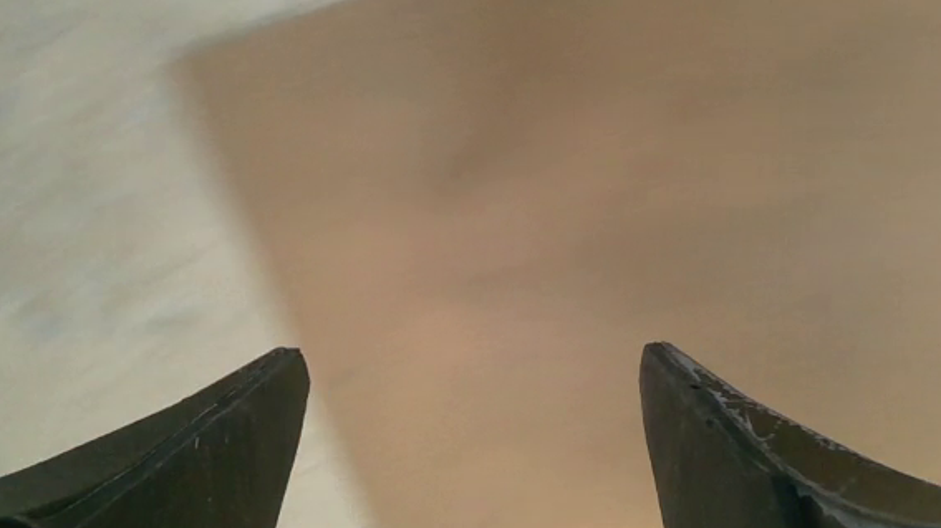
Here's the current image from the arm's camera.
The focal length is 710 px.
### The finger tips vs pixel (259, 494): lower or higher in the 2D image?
Higher

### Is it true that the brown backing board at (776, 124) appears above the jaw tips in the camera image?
Yes

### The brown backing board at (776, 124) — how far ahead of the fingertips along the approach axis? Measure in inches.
Roughly 3.0 inches

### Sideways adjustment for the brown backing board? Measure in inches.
Right by 3.3 inches

